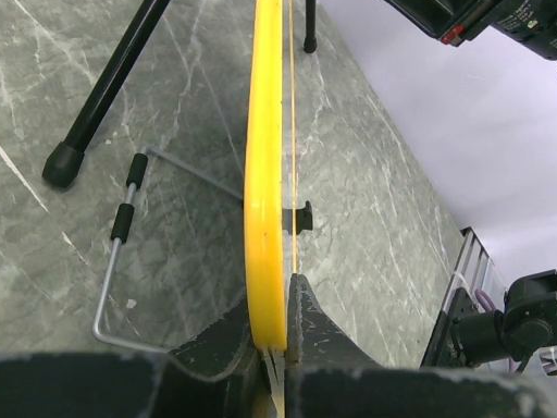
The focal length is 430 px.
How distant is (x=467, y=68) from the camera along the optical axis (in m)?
0.689

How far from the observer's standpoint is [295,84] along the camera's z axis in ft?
1.809

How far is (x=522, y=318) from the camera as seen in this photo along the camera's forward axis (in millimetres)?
471

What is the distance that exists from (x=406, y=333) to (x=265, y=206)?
0.465m

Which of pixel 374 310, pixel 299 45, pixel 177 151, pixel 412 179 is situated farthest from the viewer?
pixel 412 179

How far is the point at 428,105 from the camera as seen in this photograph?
739 millimetres

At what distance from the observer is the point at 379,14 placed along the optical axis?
725mm

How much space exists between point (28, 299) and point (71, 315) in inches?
0.93

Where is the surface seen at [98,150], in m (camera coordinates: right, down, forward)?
(-0.128, -0.041, 0.311)

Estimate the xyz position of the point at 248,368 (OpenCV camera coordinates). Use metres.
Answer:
(-0.005, 0.026, 0.069)

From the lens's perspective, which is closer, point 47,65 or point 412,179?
point 47,65

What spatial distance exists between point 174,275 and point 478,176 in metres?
0.621

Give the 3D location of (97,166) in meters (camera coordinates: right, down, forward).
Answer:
(-0.126, -0.030, 0.305)

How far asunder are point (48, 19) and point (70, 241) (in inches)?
6.98

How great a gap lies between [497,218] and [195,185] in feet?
2.014

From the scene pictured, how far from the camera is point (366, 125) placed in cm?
65.1

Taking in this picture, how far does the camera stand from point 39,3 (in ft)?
1.087

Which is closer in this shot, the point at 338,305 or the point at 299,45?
the point at 338,305

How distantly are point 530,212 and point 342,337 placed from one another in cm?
76.9

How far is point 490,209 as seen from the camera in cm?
75.5

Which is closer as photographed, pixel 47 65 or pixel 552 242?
pixel 47 65

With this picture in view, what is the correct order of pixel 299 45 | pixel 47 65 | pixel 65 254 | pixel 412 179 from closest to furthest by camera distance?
pixel 65 254
pixel 47 65
pixel 299 45
pixel 412 179

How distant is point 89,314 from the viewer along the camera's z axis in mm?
257
